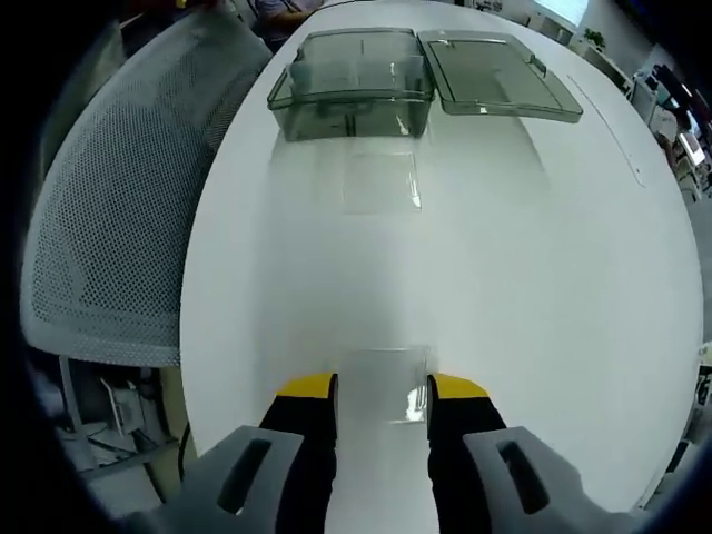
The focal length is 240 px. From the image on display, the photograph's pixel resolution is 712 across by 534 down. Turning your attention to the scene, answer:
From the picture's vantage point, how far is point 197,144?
0.171 metres

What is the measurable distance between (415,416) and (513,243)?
13.2cm

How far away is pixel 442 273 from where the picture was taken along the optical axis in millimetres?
140

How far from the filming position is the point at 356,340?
0.131 meters

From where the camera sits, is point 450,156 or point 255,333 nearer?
point 255,333

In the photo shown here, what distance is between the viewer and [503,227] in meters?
0.147

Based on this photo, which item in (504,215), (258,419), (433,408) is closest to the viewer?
(433,408)

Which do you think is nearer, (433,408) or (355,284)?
(433,408)

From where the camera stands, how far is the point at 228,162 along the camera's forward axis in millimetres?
164

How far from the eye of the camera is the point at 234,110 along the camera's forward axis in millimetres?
197

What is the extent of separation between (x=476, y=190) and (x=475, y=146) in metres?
0.049

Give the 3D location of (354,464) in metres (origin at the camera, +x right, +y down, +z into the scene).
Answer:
(-0.013, 0.123, 0.112)

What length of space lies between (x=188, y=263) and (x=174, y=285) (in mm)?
27

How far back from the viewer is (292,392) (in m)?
0.085

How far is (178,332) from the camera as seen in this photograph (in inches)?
5.23

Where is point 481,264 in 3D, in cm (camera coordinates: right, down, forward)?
(6.8, -0.5, 14.1)

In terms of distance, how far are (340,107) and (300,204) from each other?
0.074m
